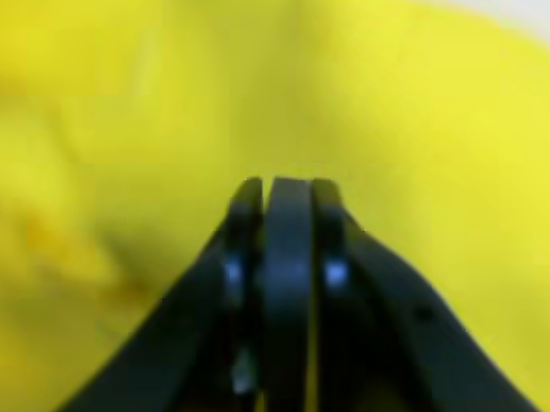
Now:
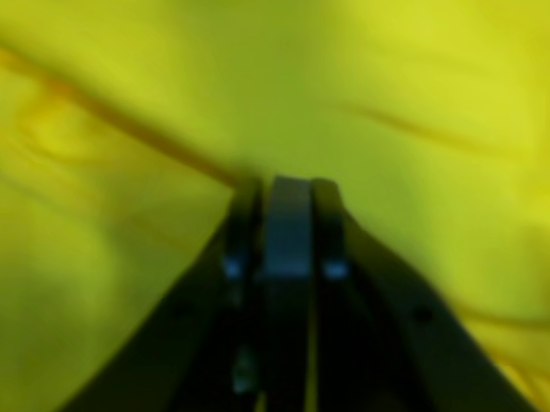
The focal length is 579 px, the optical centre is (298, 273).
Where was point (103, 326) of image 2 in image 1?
hidden
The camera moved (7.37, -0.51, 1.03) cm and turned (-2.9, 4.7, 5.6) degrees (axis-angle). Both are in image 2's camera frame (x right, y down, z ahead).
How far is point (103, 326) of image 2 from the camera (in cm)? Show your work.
In image 1: hidden, so can't triangulate
Depth ≈ 13.9 cm
